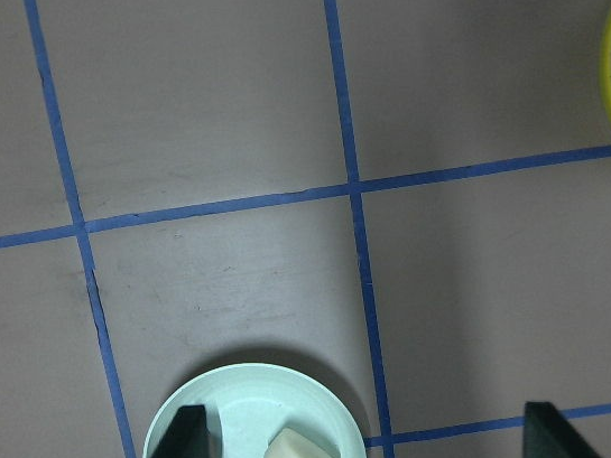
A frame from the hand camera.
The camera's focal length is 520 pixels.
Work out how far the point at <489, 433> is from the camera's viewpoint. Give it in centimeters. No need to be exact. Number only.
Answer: 48
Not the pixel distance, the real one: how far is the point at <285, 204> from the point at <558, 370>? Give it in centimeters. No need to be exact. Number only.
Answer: 29
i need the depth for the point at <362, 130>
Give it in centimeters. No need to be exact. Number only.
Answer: 44
